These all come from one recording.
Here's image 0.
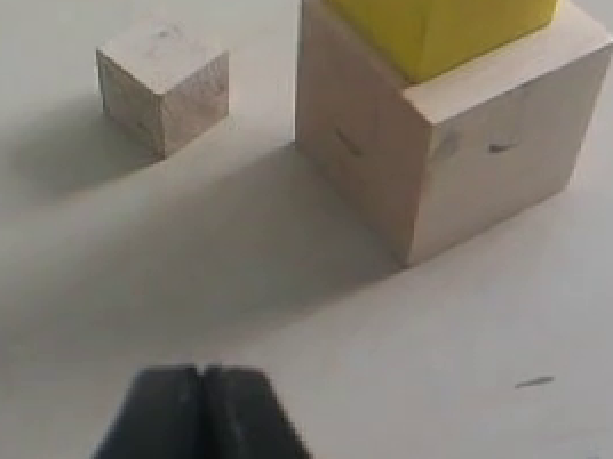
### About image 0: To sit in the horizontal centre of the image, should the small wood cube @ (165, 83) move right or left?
right

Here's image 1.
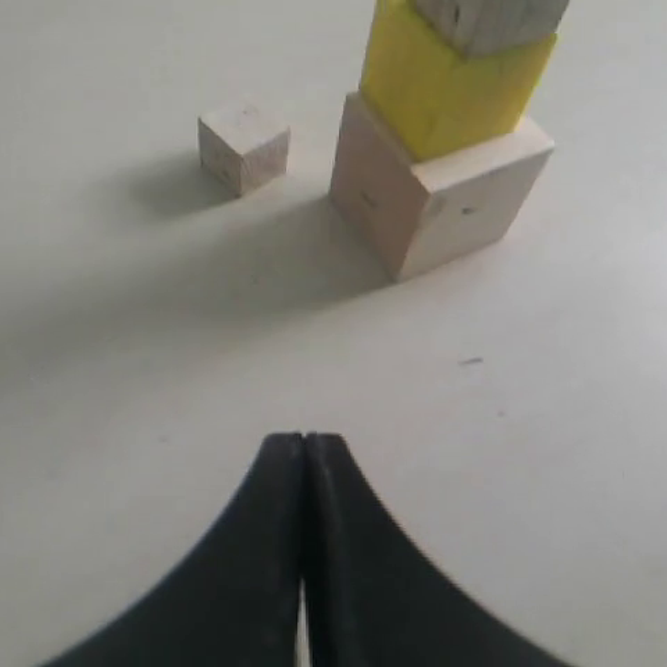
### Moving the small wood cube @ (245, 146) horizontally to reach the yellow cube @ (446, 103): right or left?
right

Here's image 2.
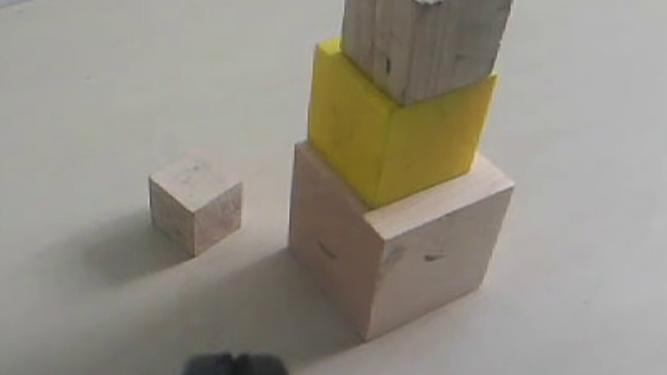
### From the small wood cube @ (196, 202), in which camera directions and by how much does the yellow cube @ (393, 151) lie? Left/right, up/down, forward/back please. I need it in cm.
right by 9.2 cm, up by 2.4 cm, back by 8.8 cm

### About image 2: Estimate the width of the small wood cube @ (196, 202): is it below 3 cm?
no

